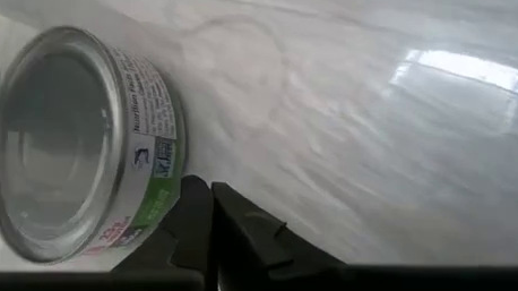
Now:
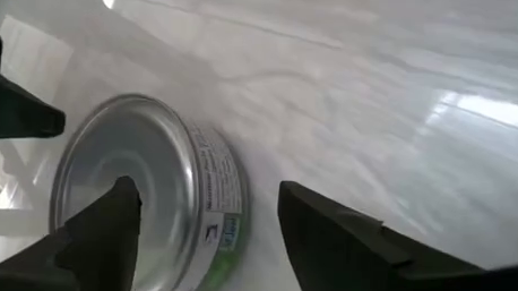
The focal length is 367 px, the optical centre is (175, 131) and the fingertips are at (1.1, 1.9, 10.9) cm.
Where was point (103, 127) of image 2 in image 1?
[32, 72]
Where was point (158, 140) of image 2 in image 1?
[88, 78]
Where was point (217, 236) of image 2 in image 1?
[149, 161]
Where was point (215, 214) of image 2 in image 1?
[144, 137]
